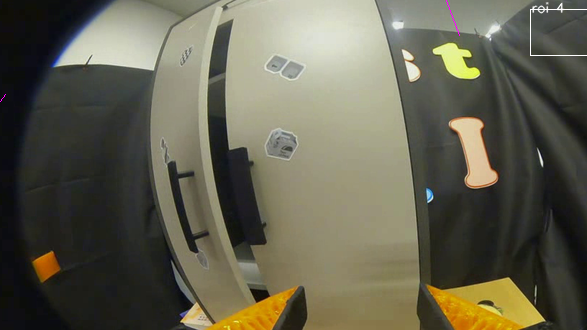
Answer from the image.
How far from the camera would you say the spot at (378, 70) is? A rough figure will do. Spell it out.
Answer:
Twenty-seven centimetres.
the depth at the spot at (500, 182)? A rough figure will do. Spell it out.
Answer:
Sixty-one centimetres.
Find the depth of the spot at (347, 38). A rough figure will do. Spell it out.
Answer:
Twenty-eight centimetres.
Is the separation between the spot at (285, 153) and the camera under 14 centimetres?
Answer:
No.
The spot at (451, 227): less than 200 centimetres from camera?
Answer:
Yes.
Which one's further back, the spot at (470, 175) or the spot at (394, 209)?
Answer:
The spot at (470, 175).
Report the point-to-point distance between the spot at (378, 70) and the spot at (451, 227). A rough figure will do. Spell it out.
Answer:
Seventy-one centimetres.
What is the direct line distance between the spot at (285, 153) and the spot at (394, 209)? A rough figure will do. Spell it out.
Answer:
Sixteen centimetres.
